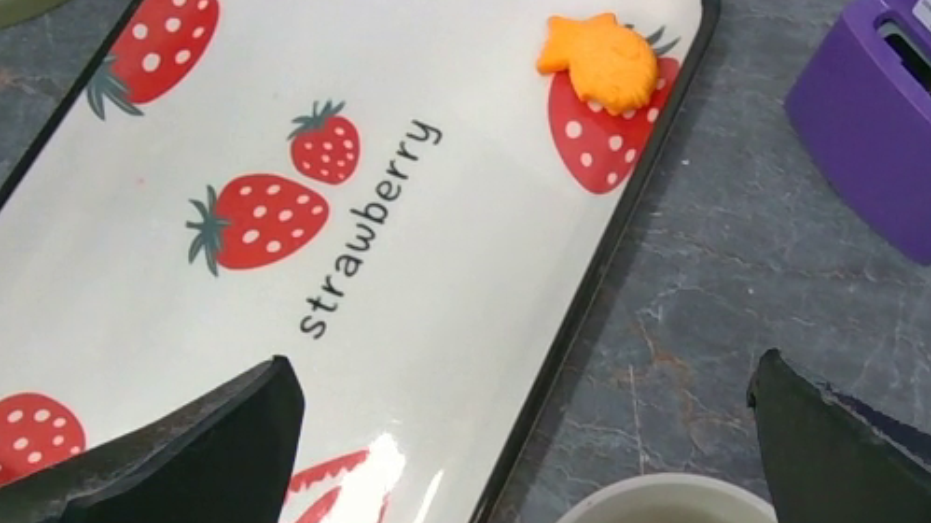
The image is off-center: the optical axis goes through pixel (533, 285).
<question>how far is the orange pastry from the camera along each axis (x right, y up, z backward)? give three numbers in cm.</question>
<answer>(2.6, 10.2, -34.6)</answer>
